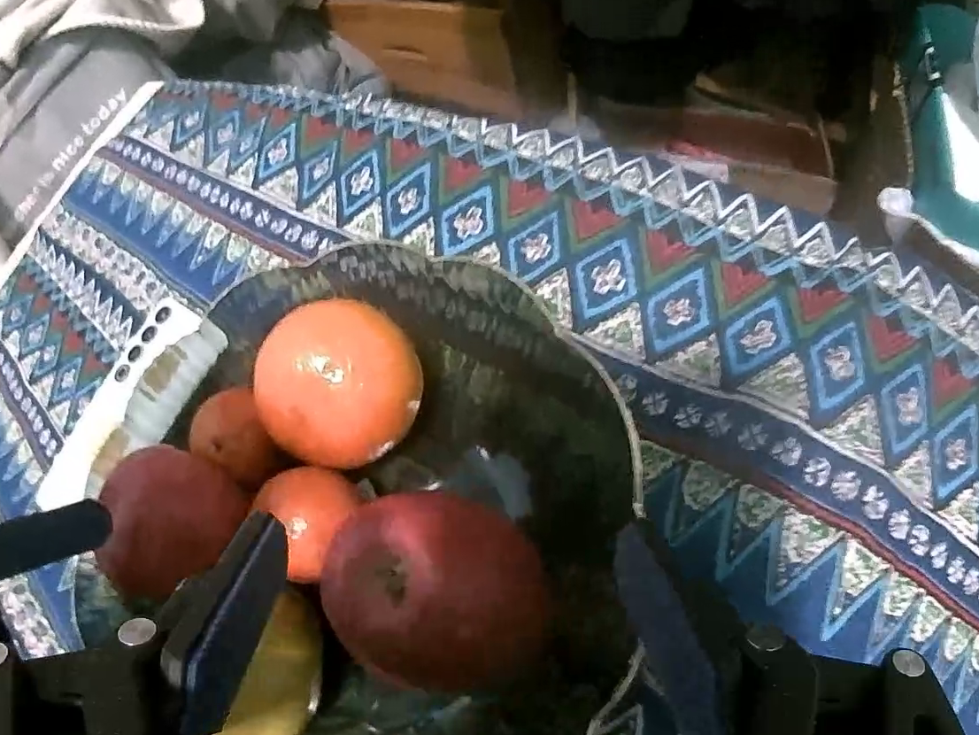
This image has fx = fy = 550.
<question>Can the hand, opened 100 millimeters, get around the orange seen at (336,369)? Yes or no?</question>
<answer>yes</answer>
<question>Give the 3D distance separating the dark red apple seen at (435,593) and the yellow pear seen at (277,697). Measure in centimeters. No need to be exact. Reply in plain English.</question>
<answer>Going straight from the dark red apple seen at (435,593) to the yellow pear seen at (277,697) covers 7 centimeters.</answer>
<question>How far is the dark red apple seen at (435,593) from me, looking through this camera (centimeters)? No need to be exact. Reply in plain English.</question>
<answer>The estimated depth of the dark red apple seen at (435,593) from the camera is 14 centimeters.</answer>
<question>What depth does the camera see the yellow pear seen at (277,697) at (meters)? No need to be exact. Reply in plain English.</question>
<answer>The distance from the camera to the yellow pear seen at (277,697) is 0.16 meters.</answer>
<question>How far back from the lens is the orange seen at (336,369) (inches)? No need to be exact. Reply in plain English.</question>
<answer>The depth of the orange seen at (336,369) is 8 inches.</answer>
